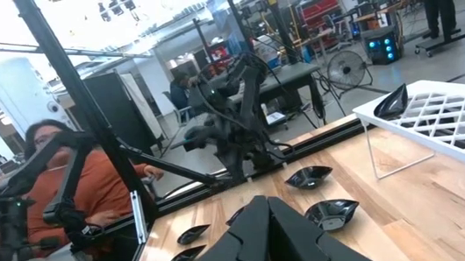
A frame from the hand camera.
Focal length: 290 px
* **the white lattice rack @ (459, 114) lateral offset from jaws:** Right by 28 centimeters.
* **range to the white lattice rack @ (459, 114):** 38 centimeters.
